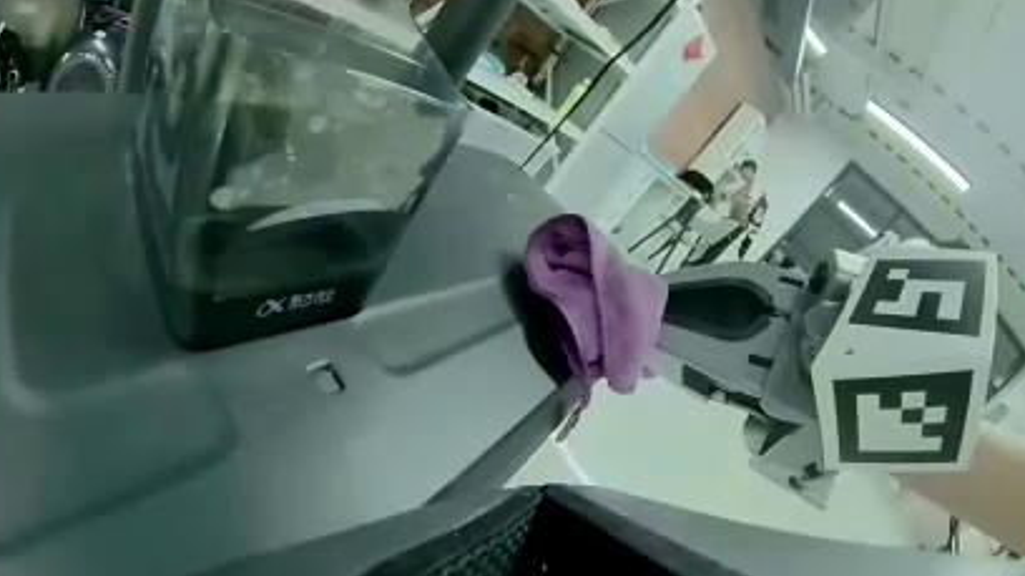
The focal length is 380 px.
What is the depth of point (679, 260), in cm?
338.5
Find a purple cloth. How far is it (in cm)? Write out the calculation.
Location: (609, 303)
Endpoints: (559, 319), (656, 277)
Size in the image = sqrt((656 - 559)**2 + (319 - 277)**2) = 106 px
Actual size ~ 5.8 cm
Depth = focal length * actual size / size in the image = 380 * 5.8 / 106 = 20.8 cm
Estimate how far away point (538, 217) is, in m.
0.332
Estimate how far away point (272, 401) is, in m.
0.096
